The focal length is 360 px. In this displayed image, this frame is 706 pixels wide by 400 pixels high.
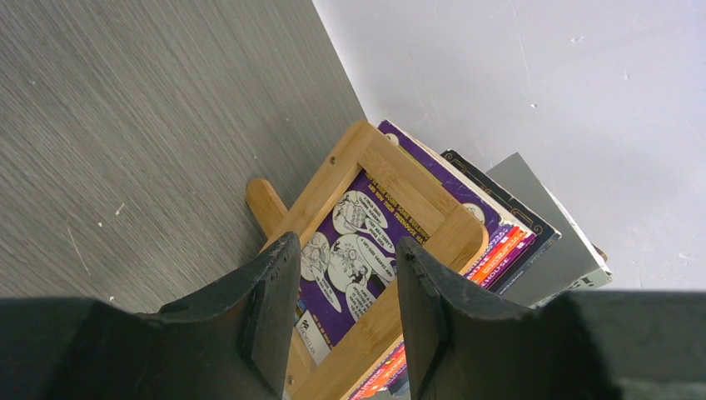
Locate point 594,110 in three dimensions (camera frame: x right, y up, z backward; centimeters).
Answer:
(30.9, 11.8, -45.5)

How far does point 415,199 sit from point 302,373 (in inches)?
6.31

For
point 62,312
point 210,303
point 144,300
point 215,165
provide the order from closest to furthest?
point 62,312 < point 210,303 < point 144,300 < point 215,165

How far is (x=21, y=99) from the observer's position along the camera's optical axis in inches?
9.33

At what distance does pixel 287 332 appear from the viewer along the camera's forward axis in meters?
0.12

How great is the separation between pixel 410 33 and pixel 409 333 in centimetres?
47.1

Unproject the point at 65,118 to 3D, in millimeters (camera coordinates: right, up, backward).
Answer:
(-206, 60, -255)

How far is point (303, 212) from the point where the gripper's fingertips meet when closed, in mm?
171

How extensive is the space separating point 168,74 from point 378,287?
0.859 ft

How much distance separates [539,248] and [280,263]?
24.2 cm

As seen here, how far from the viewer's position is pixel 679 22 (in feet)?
1.23

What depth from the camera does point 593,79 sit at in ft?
1.43

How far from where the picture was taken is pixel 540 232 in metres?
0.28

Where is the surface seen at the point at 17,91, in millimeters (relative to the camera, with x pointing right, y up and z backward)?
(-223, 74, -237)

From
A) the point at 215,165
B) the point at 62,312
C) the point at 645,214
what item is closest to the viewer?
the point at 62,312

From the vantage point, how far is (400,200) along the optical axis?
0.841 feet

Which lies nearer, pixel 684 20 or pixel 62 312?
pixel 62 312

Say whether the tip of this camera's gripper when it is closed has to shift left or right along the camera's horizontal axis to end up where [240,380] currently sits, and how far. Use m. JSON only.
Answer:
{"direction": "left", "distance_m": 0.020}

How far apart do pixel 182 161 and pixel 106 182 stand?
6.5 centimetres

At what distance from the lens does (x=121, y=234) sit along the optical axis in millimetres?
276

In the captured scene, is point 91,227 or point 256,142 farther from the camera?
point 256,142

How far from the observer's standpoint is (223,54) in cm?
36.9

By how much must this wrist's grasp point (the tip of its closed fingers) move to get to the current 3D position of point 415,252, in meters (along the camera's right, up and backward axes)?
(0.024, 0.001, 0.027)

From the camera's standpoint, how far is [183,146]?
0.33 metres

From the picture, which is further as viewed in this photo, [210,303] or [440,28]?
[440,28]

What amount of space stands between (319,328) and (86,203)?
19.9 centimetres

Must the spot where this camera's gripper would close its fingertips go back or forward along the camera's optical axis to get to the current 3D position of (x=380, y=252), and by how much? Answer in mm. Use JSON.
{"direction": "forward", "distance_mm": 120}
